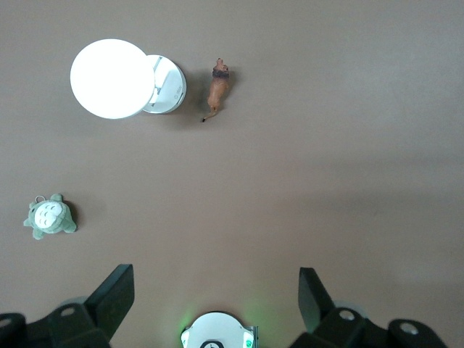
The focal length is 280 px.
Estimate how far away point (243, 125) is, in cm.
62.5
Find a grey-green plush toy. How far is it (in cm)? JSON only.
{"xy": [48, 215], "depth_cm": 62.2}
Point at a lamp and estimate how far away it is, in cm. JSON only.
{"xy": [118, 81], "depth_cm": 40.1}
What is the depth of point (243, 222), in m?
0.670
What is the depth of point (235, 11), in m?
0.578
